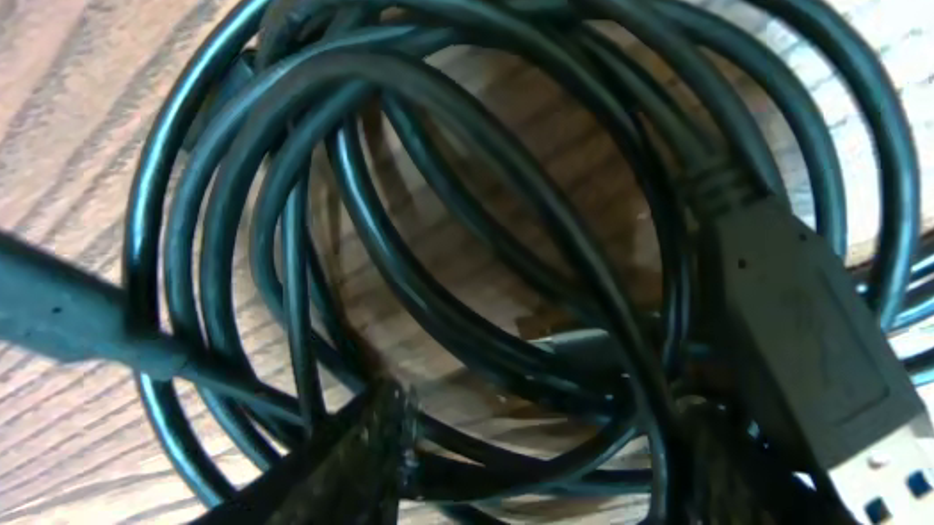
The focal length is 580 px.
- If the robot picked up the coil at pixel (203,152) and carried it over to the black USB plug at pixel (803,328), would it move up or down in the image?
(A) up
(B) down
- (B)
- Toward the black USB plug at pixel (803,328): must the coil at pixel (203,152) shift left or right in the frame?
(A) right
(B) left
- (A)
